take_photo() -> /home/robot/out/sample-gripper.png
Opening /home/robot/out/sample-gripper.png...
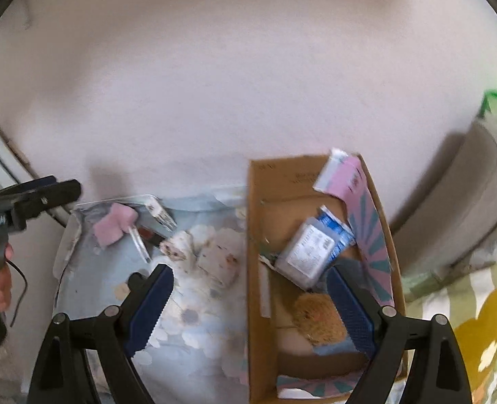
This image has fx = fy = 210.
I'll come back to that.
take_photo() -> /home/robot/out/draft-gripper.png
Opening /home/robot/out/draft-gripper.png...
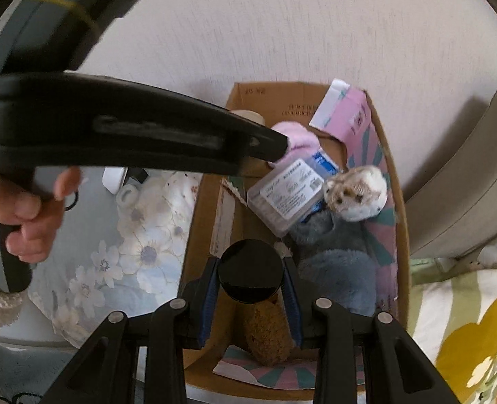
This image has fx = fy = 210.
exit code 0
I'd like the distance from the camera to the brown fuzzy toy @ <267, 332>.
5.9 inches
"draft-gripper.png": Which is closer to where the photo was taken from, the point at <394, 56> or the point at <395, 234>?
The point at <395, 234>
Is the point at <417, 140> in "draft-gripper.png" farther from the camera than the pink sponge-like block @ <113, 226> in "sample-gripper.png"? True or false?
False
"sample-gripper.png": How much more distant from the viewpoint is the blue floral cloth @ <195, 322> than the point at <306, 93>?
1.8 inches
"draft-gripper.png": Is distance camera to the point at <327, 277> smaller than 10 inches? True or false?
True
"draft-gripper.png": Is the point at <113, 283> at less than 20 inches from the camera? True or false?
True
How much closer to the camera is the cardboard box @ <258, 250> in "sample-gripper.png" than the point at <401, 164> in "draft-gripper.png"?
3.5 inches
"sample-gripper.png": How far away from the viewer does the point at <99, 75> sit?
7.3 inches
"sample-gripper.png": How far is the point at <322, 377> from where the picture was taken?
7.6 inches
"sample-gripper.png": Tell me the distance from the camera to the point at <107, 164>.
12.4 inches
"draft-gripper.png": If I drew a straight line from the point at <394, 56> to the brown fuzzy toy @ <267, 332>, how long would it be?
13.1 inches
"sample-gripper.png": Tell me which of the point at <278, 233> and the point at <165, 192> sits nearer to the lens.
The point at <278, 233>
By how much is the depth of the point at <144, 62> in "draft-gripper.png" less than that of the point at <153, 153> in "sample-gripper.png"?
3.5 inches
